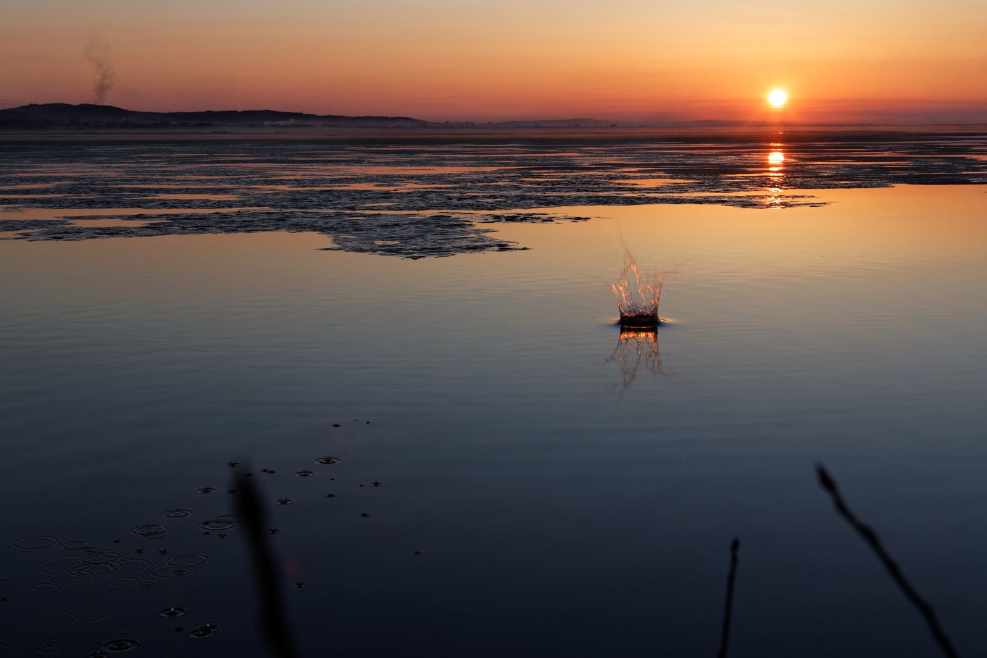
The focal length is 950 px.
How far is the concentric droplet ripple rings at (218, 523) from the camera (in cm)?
714.8
